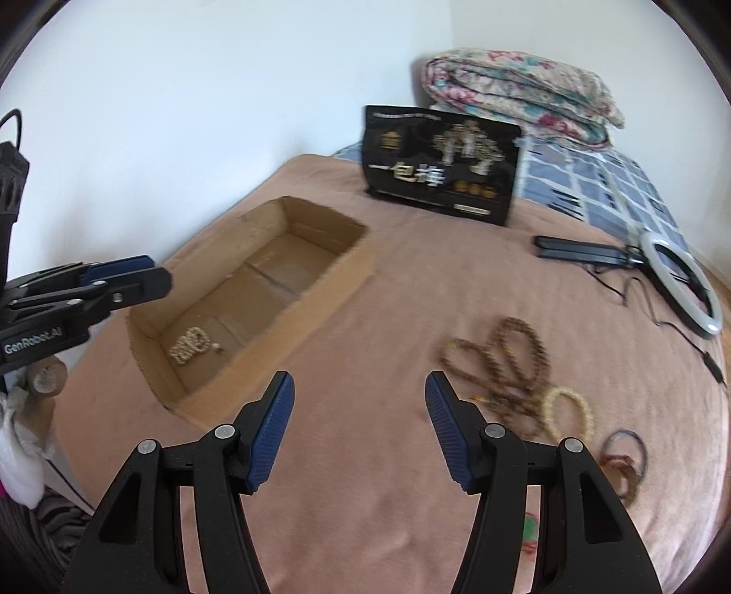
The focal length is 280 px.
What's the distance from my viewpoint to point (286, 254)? 35.4 cm
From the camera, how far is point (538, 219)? 36.3 cm
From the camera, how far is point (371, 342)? 26.5 cm
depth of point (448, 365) 23.7 cm
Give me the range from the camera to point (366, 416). 21.8 cm
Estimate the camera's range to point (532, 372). 22.1 cm
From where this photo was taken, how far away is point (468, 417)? 8.2 cm
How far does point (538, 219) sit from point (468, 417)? 41.0 cm
